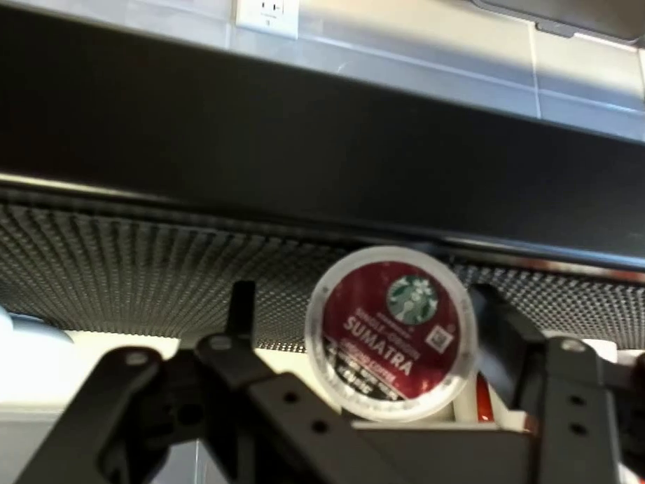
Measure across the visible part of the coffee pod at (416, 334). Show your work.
True span ≈ 4.9 cm
Endpoints: (304, 334), (477, 334)
Span in the image = 477 - 304 = 173 px
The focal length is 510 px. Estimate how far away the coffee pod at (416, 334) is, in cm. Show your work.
Depth = focal length · true span / span in the image = 510 · 4.9 / 173 = 14.4 cm
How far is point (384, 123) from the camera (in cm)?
15.2
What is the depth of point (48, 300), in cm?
26.6
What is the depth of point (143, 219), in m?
0.136
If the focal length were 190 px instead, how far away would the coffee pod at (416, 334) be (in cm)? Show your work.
Depth = focal length · true span / span in the image = 190 · 4.9 / 173 = 5.4 cm
